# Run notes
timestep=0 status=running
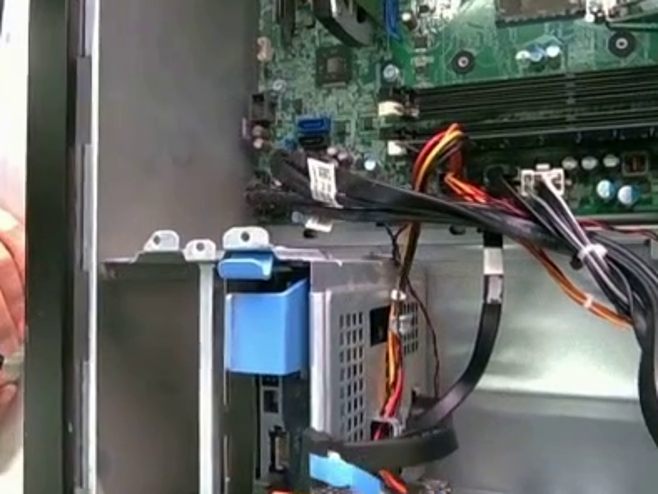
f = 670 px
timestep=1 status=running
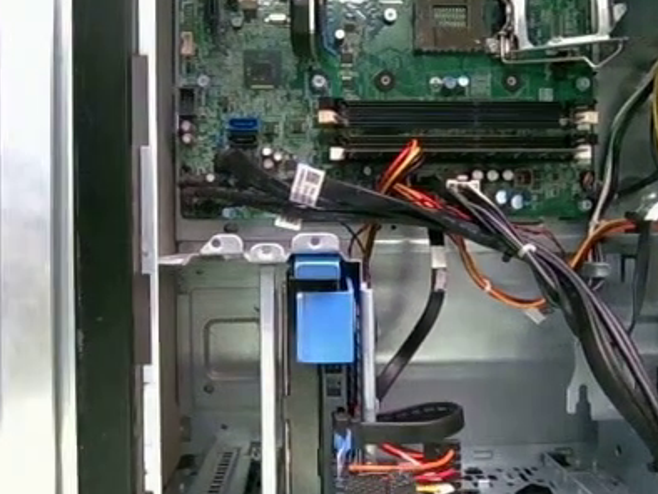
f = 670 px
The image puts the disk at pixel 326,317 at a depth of 25 cm.
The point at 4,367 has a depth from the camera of 40 cm.
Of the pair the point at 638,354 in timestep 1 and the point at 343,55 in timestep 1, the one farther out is the point at 343,55 in timestep 1.
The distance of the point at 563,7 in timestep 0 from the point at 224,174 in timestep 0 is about 19 cm.
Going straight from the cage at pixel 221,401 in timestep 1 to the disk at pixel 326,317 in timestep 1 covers 18 cm.
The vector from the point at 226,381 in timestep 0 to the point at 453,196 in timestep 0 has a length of 13 cm.
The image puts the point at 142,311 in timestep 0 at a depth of 29 cm.
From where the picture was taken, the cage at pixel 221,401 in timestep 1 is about 40 cm away.
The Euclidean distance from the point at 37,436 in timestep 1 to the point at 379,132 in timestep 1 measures 27 cm.
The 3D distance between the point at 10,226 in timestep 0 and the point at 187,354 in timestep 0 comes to 22 cm.
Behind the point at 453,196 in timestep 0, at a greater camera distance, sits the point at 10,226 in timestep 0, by 17 cm.
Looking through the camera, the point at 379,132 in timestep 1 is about 38 cm away.
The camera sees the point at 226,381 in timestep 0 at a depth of 23 cm.
